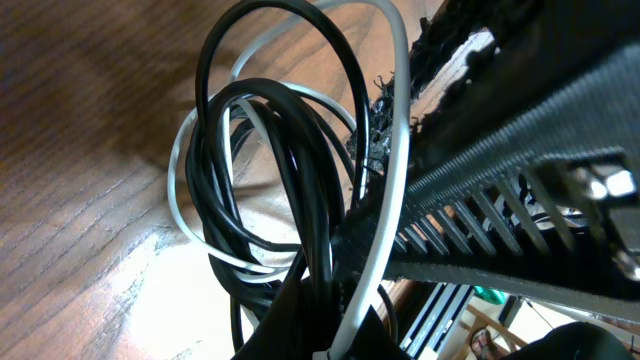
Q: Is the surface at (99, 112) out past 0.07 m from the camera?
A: Yes.
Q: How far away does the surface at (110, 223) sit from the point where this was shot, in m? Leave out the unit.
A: 0.164
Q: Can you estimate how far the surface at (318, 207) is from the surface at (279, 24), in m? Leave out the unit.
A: 0.144
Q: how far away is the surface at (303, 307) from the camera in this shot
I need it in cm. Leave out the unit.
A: 8.2
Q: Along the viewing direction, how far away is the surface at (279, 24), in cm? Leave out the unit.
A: 19.2
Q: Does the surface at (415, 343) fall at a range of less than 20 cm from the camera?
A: No.
